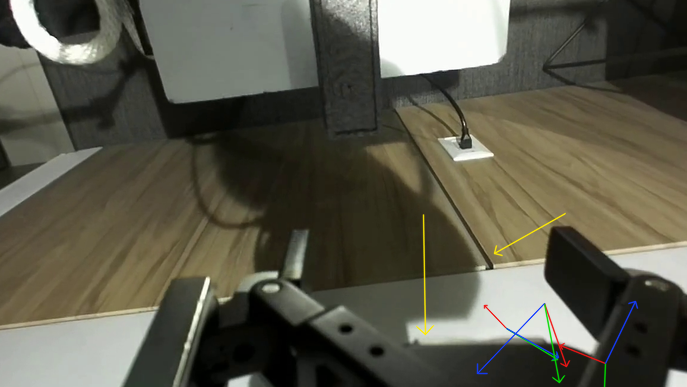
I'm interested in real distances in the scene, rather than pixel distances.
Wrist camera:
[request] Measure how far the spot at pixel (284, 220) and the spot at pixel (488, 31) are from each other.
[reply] Straight line: 47.3 centimetres.
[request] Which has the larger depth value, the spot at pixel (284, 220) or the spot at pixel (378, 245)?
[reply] It's the spot at pixel (284, 220).
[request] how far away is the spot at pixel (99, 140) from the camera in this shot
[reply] It's 137.9 centimetres away.
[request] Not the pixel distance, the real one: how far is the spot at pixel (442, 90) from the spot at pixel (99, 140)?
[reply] It's about 106.7 centimetres.
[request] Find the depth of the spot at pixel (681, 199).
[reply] 63.0 centimetres or so.
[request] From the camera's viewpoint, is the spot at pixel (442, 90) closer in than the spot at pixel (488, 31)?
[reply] No.
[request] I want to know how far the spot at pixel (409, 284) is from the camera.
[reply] 53.8 centimetres.
